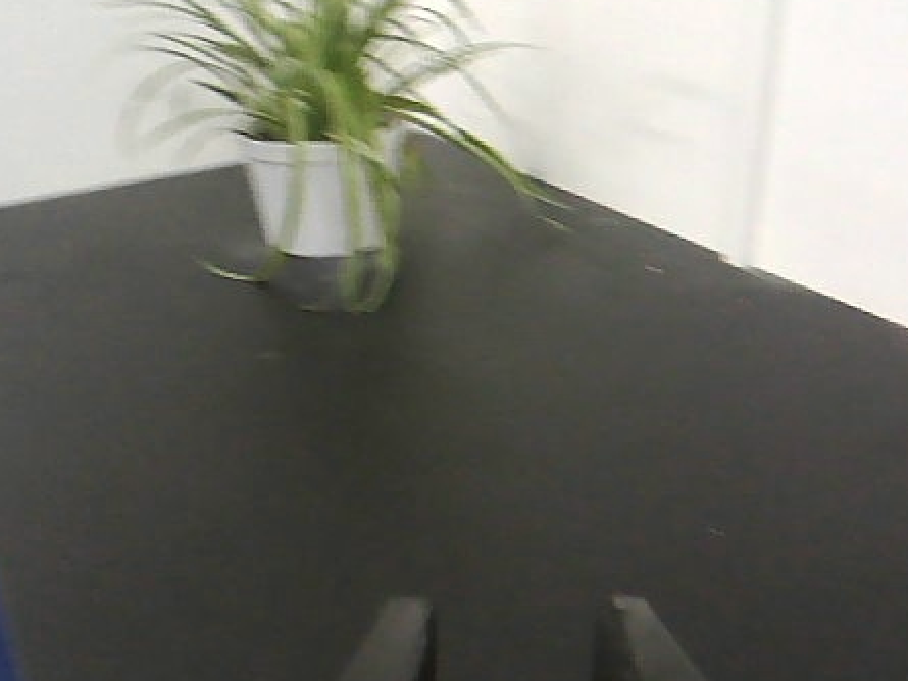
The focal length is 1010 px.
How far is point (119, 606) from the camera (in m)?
0.602
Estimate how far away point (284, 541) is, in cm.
65.1
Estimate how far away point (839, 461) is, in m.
0.724
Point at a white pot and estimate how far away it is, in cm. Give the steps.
Pixel: (321, 233)
Opposite edges: (300, 144), (328, 255)
Apparent size = sqrt((328 - 300)**2 + (255 - 144)**2) = 114 px
Actual size ~ 12.1 cm
Depth = focal length * actual size / apparent size = 1010 * 12.1 / 114 = 107.2 cm
